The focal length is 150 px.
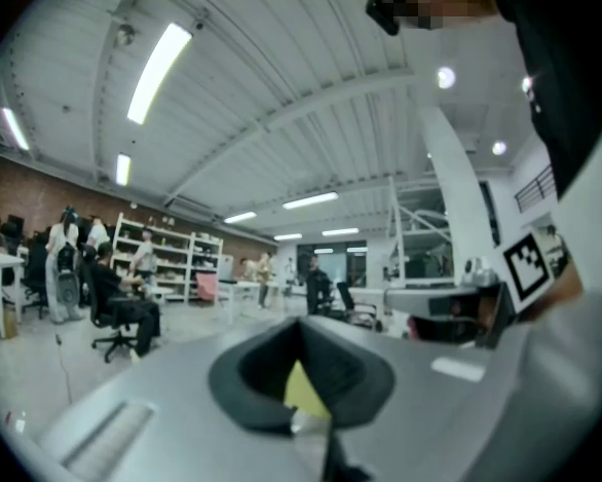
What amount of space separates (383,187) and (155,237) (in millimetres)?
5404

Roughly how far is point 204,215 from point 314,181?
11.443 ft

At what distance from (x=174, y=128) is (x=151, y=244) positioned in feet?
9.45

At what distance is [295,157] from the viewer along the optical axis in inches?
93.01

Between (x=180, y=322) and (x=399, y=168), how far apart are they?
4825mm

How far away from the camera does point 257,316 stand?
333.3 centimetres

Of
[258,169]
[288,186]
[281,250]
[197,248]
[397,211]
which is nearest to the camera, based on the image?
[397,211]

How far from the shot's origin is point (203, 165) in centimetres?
218.7

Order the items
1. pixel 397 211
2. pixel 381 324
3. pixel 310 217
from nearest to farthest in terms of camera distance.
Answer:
1. pixel 397 211
2. pixel 381 324
3. pixel 310 217

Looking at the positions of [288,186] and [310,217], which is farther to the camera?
[310,217]

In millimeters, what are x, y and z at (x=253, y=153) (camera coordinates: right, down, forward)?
(-767, -1423, 2243)

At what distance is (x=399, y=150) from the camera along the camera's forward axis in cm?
197.1

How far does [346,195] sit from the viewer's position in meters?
3.56

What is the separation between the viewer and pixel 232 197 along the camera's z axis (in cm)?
374.0

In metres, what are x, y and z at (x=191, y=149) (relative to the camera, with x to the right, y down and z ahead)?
(-1.761, -1.493, 1.959)

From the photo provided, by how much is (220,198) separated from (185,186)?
3.698ft

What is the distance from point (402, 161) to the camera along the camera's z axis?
220.0 centimetres

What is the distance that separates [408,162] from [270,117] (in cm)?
229.8

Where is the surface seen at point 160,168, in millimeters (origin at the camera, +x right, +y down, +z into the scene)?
(-2751, -1452, 2221)

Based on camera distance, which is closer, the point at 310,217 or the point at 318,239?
the point at 310,217

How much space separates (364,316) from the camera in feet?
5.84

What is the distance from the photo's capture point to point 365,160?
231.4 cm

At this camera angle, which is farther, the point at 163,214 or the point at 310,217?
the point at 310,217
